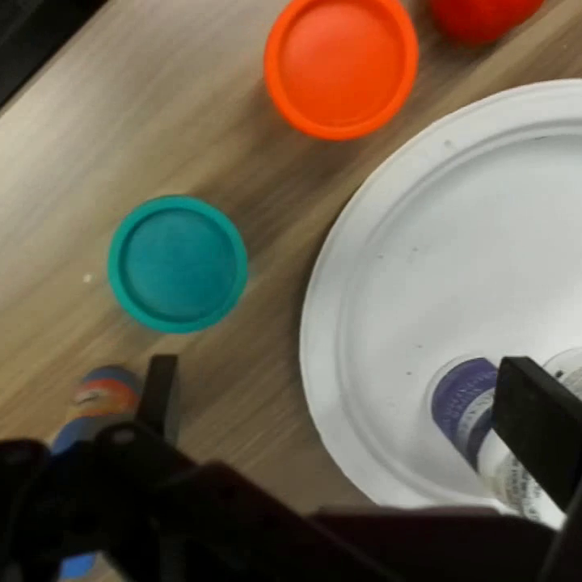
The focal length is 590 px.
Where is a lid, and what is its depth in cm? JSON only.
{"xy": [341, 53], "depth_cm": 19.9}
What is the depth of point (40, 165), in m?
0.255
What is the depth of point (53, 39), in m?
1.231
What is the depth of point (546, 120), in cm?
23.9
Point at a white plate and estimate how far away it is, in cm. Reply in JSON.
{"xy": [535, 237], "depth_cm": 27.3}
